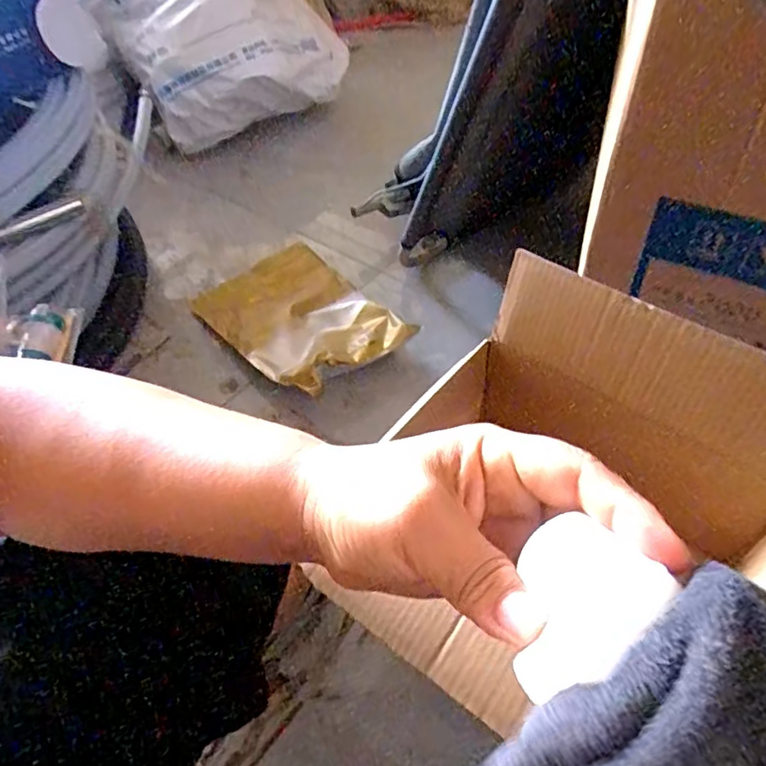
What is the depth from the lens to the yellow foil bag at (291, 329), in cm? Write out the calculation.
Edges: (191, 302), (418, 330)
Real size parallel to the image plane ≈ 40.7 cm
Size in pixels = √((418 - 191)² + (330 - 302)²) = 229 px
Focal length ≈ 570 px
Distance = focal length · real size / size in pixels = 570 · 40.7 / 229 = 101.3 cm
